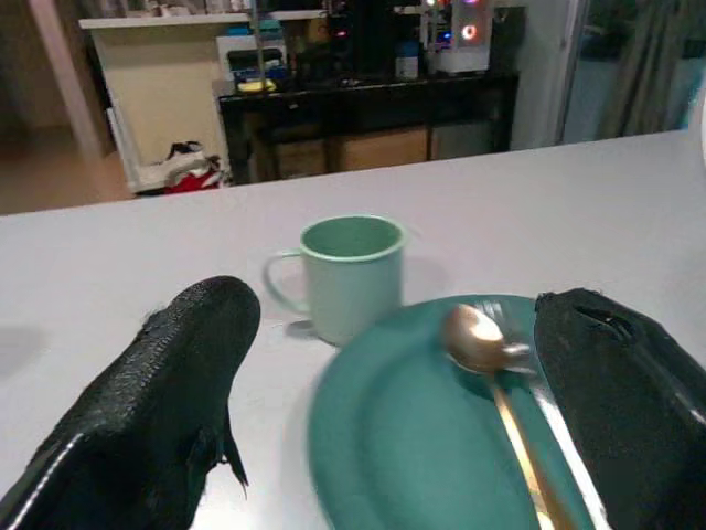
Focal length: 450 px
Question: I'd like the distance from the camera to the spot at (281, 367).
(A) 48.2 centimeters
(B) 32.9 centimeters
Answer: (B)

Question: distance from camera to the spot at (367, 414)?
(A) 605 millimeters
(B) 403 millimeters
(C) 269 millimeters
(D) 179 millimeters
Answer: (C)

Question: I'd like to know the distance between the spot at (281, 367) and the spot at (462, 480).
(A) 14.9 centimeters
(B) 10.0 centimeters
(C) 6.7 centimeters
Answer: (A)

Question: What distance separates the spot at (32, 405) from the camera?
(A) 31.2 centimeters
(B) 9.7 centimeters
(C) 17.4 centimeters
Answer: (A)

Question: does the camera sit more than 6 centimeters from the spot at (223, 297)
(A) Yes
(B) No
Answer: (A)

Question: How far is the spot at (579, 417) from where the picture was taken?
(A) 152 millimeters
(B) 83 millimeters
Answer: (B)

